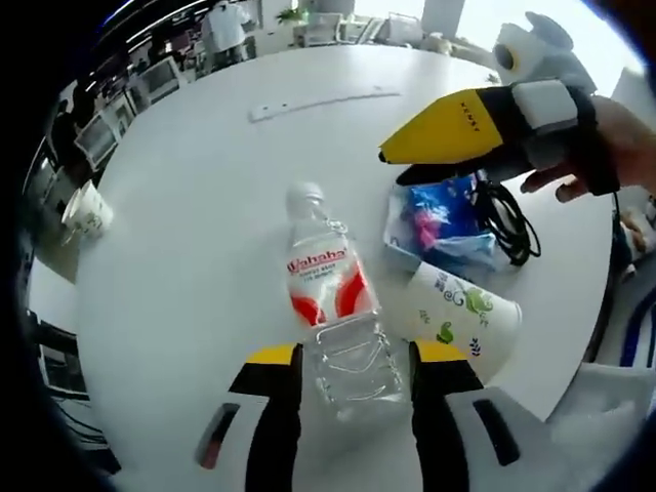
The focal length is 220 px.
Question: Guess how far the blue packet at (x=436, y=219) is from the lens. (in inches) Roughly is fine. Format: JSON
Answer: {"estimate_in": 7}

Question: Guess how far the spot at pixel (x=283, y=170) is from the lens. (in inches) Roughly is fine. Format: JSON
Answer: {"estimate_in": 9}

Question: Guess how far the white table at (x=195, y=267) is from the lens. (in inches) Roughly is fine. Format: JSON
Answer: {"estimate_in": 7}

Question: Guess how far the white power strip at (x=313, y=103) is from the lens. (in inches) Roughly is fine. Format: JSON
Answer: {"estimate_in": 12}

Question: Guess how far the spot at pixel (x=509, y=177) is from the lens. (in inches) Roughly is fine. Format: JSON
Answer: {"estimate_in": 5}

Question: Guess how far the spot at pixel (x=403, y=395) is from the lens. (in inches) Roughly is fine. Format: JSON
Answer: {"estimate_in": 6}

